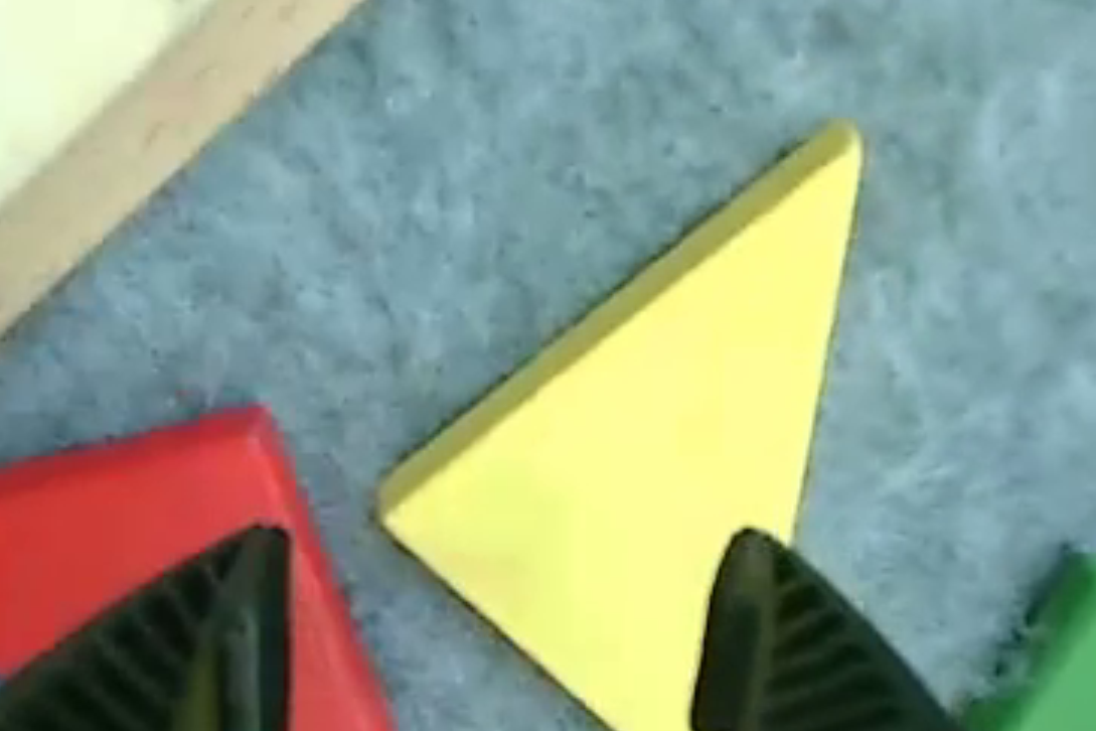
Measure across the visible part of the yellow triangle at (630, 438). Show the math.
Physical size ≈ 3.9 cm
Edge pixels: (480, 405), (804, 476)
Size in pixels = √((804 - 480)² + (476 - 405)²) = 332 px
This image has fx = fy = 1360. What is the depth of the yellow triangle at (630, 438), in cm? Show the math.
Depth = focal length × physical size / size in pixels = 1360 × 3.9 / 332 = 16.0 cm
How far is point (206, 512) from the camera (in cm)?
16.1
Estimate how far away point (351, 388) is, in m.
0.164
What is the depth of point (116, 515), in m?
0.162
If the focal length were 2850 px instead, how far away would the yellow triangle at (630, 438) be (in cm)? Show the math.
Depth = focal length × physical size / size in pixels = 2850 × 3.9 / 332 = 33.5 cm
